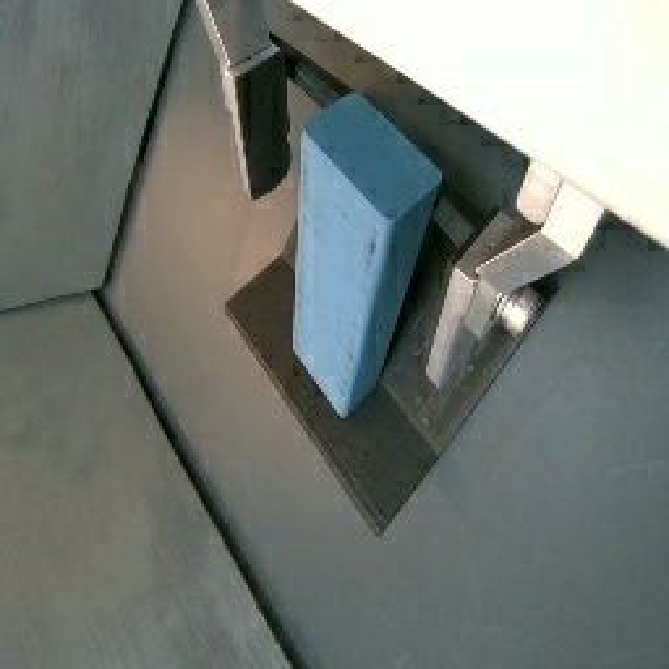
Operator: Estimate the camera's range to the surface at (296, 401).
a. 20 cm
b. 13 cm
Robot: a
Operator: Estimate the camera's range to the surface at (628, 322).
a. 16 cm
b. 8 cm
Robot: a
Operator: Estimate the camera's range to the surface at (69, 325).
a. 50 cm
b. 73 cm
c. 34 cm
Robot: c
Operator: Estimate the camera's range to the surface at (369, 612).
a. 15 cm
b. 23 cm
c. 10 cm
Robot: b
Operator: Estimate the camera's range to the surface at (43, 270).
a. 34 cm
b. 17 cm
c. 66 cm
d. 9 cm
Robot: a
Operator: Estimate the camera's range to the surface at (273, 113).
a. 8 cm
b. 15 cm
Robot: b
